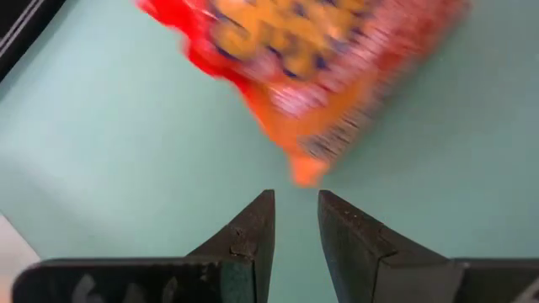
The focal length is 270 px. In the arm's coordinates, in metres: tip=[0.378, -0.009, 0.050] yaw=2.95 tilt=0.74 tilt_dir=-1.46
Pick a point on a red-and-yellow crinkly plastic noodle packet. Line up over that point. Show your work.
Red-and-yellow crinkly plastic noodle packet: at (313, 55)
Spot straight below the gripper: (315, 218)
Offset right in the picture: about 0.012 m
Offset up in the picture: about 0.057 m
Picture right, in the arm's axes = (cos(yaw), sin(yaw)) = (cos(2.95), sin(2.95)) = (-0.982, 0.190)
Picture up, in the arm's axes = (-sin(yaw), cos(yaw)) = (-0.190, -0.982)
Move = offset right * picture right + offset up * picture up = 0.012 * (-0.982, 0.190) + 0.057 * (-0.190, -0.982) = (-0.023, -0.054) m
Target = tip + move = (0.378, -0.009) + (-0.023, -0.054) = (0.355, -0.063) m
Length of the move = sqrt((-0.023)^2 + (-0.054)^2) = 0.059 m
Lined up before moving (within 0.02 m)? 0.059 >= 0.02, so no
